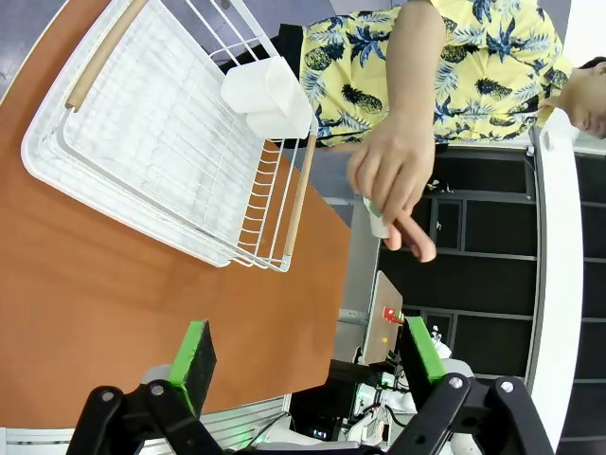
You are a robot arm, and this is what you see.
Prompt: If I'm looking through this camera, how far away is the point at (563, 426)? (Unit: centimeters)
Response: 315.9 centimeters

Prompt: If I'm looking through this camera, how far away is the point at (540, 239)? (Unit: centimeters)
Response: 423.2 centimeters

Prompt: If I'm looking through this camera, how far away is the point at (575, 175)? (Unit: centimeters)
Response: 402.6 centimeters

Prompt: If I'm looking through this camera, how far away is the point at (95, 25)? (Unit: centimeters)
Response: 32.6 centimeters

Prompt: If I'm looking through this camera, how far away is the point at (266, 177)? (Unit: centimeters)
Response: 74.6 centimeters

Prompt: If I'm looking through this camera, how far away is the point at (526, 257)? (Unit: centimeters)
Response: 433.7 centimeters

